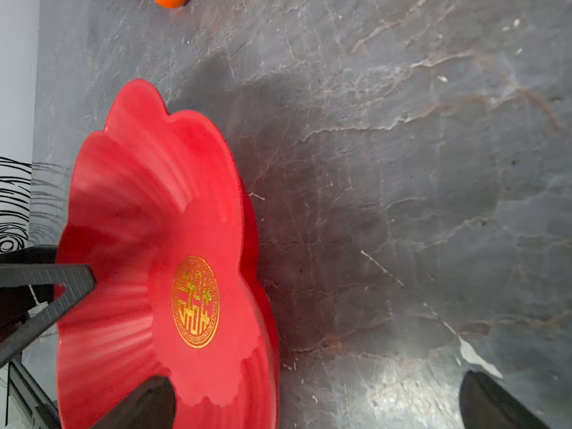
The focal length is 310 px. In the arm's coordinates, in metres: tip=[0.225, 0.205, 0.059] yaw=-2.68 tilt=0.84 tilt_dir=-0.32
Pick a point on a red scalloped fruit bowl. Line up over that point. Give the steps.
Red scalloped fruit bowl: at (174, 316)
Going straight down, the gripper lands at: (385, 343)
Gap right in the picture ≈ -0.153 m
Gap up in the picture ≈ -0.007 m (measured in the arm's xy plane; from this camera angle, the point appears above the landing spot)
Picture right, in the arm's axes = (cos(yaw), sin(yaw)) = (cos(-2.68), sin(-2.68)) = (-0.895, -0.445)
Picture up, in the arm's axes = (-sin(yaw), cos(yaw)) = (0.445, -0.895)
Move = gap right · picture right + gap up · picture up = -0.153 · (-0.895, -0.445) + (-0.007) · (0.445, -0.895) = (0.134, 0.074) m
New position = tip + move = (0.225, 0.205) + (0.134, 0.074) = (0.359, 0.279) m
Distance to move = √(0.134² + 0.074²) = 0.153 m
Lined up already (within 0.02 m)? 0.153 ≥ 0.02, so no
